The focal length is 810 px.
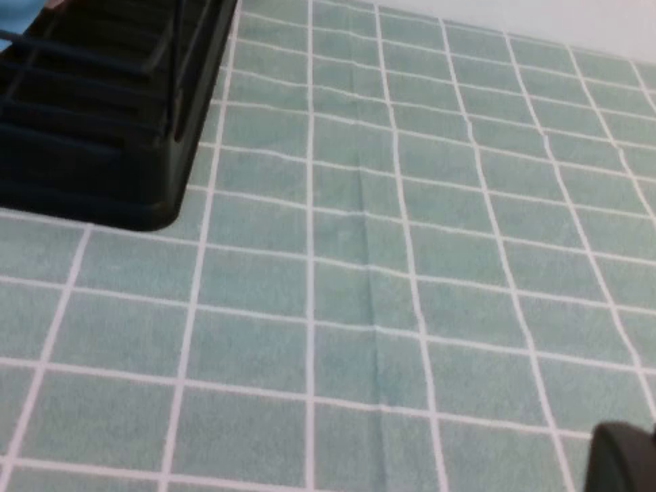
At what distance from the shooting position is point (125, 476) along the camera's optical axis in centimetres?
26.8

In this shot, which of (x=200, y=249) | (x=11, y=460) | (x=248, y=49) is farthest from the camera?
(x=248, y=49)

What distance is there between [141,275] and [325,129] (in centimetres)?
16.7

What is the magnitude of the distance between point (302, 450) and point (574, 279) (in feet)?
0.610

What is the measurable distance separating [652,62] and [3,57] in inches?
18.99

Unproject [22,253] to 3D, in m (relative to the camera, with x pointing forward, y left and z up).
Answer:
(0.334, 0.125, -0.003)

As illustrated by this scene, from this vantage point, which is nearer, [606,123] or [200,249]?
[200,249]

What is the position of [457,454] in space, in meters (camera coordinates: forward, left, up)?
(0.307, -0.049, -0.078)

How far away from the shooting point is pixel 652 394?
35.9cm

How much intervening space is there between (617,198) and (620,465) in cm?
40.7

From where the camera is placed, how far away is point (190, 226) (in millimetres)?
372

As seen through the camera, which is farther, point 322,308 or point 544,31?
point 544,31

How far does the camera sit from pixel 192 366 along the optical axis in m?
0.309

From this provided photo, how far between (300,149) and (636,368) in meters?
0.201

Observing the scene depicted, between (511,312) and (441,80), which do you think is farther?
(441,80)

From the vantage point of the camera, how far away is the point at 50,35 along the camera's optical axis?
417mm

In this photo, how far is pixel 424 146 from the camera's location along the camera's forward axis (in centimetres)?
47.5

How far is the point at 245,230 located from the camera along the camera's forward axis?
379 millimetres

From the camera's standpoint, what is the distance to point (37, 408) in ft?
0.915

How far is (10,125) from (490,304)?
22.4 cm

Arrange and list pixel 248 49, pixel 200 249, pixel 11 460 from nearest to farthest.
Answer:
pixel 11 460
pixel 200 249
pixel 248 49

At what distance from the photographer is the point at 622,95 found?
0.588 m

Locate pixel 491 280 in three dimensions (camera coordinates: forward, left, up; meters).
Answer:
(0.394, -0.078, -0.017)
